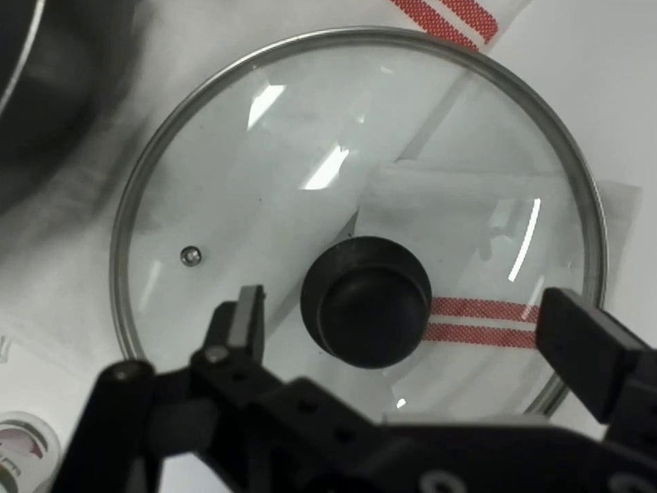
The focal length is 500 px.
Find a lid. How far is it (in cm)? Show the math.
Pixel: (363, 163)
Edges: (136, 167), (604, 272)
Span in pixels = √((604 − 136)² + (272 − 167)²) = 480 px
Real span ≈ 24.2 cm
Distance from the camera = focal length × real span / span in pixels = 500 × 24.2 / 480 = 25.2 cm
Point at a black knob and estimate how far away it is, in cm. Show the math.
Pixel: (366, 289)
Edges: (303, 280), (427, 321)
Span in pixels = √((427 − 303)² + (321 − 280)²) = 131 px
Real span ≈ 5.6 cm
Distance from the camera = focal length × real span / span in pixels = 500 × 5.6 / 131 = 21.4 cm
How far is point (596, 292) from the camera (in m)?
0.259
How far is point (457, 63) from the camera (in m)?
0.246
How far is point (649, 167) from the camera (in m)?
0.261
